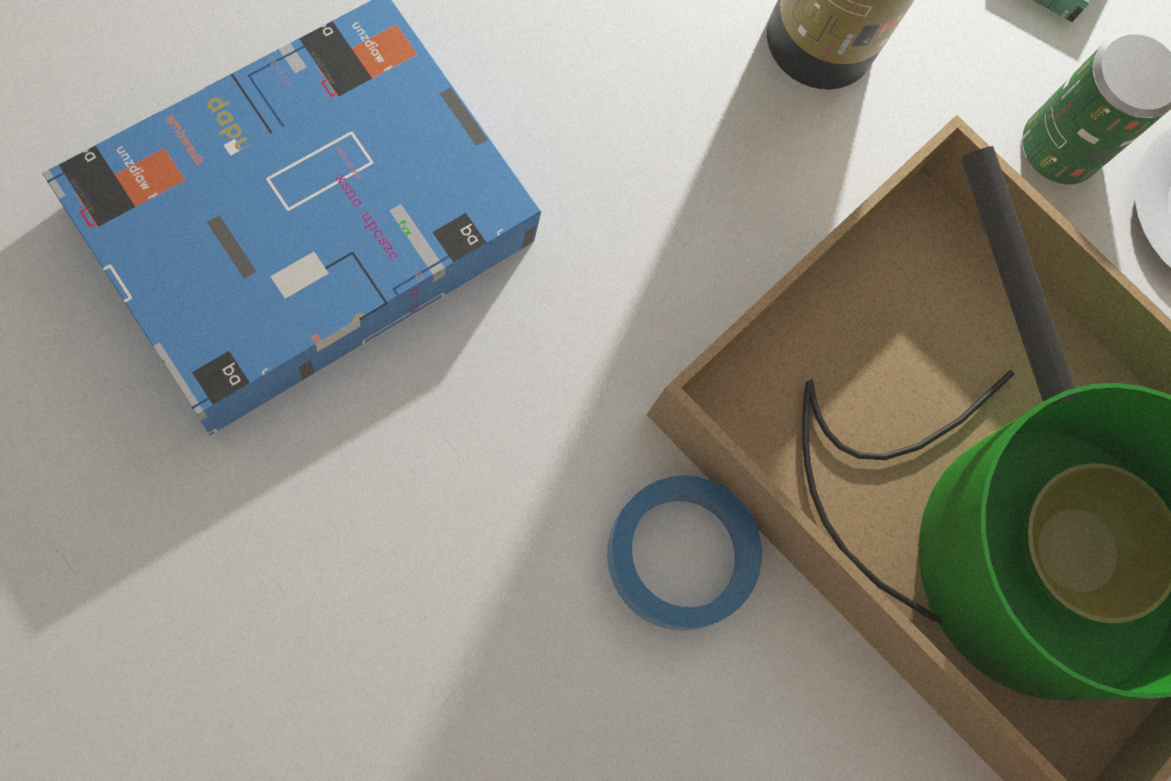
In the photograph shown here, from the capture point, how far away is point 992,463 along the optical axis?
84.4 centimetres

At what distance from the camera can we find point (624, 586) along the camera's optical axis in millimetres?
889

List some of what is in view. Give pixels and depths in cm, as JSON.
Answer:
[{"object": "pot", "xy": [1019, 476], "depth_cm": 96.3}, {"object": "can", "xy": [1100, 109], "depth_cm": 93.6}]

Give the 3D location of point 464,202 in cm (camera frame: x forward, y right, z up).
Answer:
(91.0, -8.2, 12.8)

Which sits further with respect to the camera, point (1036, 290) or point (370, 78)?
point (370, 78)

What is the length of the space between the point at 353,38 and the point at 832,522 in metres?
0.48

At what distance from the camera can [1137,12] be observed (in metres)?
1.09

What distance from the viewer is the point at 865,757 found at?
35.55 inches

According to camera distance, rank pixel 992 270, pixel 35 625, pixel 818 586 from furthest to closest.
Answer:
pixel 992 270, pixel 818 586, pixel 35 625

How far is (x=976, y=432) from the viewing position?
38.25 inches

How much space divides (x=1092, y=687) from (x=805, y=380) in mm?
283

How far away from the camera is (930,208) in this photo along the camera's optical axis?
1014 mm

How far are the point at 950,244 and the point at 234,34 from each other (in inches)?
21.84

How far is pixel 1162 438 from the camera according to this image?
91.7 centimetres

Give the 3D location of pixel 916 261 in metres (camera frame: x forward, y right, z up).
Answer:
(1.001, 0.248, 0.097)

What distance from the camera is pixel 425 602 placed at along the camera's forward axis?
893 mm

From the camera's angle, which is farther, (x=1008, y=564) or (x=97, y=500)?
(x=1008, y=564)

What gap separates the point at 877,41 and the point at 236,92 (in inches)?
18.01
